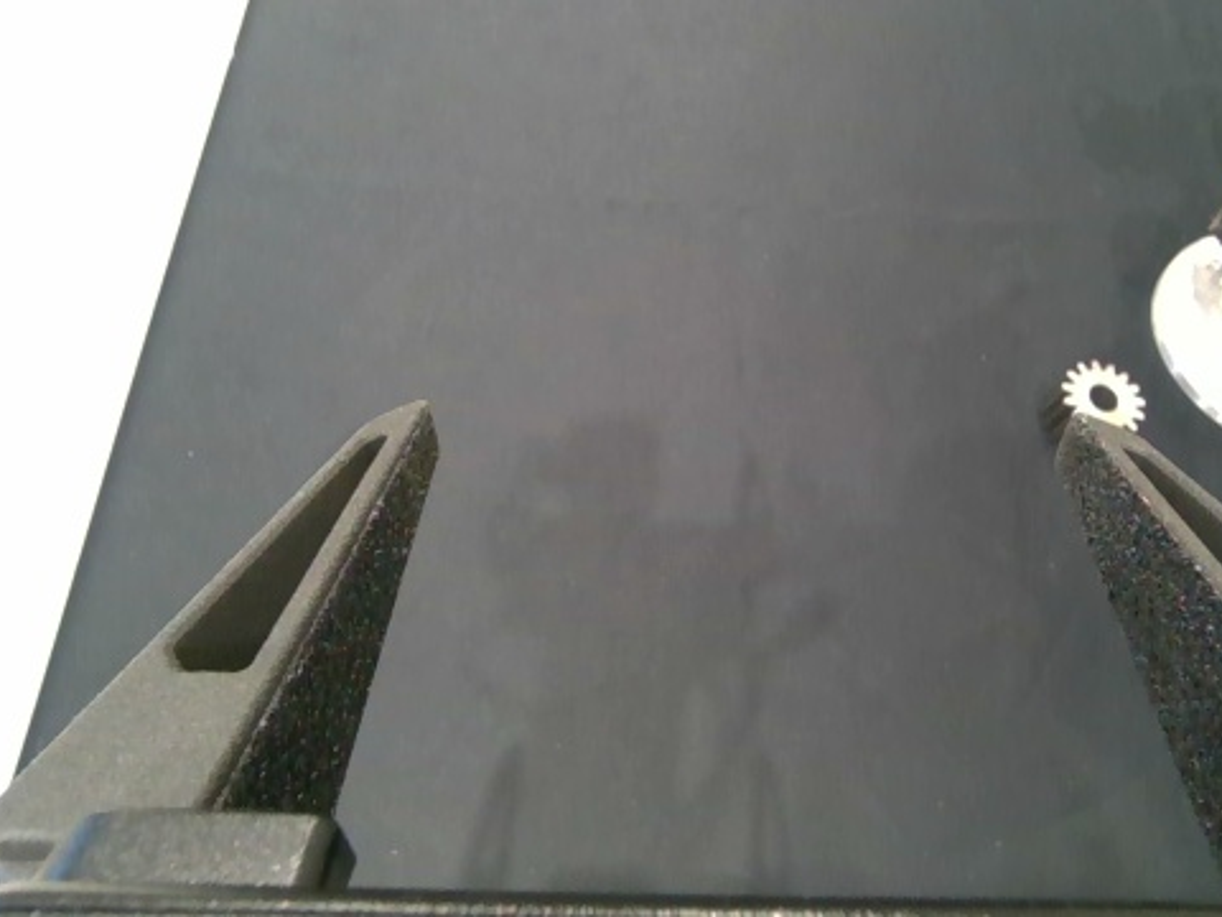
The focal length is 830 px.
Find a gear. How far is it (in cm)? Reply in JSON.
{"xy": [1101, 393], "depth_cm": 41.7}
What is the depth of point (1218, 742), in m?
0.088
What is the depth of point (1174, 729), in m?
0.096
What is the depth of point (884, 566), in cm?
39.1
